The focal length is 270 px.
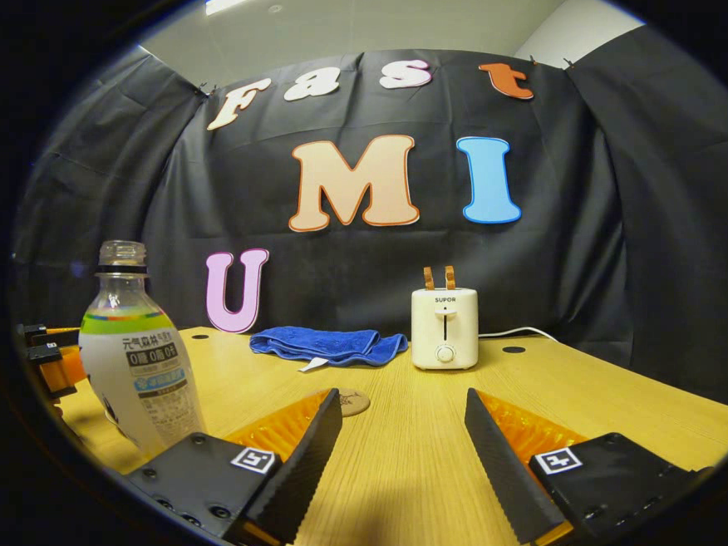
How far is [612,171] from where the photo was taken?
0.45 meters

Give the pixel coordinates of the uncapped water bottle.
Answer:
(136, 360)

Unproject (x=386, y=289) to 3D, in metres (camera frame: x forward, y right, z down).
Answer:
(0.664, 0.055, 0.047)

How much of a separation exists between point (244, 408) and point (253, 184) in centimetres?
72.2

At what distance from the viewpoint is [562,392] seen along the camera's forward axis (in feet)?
0.85

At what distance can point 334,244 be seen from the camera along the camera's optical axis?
68.8cm

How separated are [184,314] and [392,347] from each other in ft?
2.57

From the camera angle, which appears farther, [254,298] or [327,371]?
[254,298]

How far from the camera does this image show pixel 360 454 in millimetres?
206

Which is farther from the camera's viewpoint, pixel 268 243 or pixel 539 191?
pixel 268 243

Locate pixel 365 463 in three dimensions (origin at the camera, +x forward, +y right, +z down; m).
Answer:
(0.190, -0.009, 0.202)

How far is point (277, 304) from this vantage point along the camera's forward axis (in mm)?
740

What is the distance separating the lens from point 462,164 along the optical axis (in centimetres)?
60.3

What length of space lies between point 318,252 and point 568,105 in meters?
0.94

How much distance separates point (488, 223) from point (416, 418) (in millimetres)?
535

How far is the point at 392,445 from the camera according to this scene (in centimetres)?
22.1

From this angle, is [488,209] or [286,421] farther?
[488,209]

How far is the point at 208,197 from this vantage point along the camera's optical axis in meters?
0.81
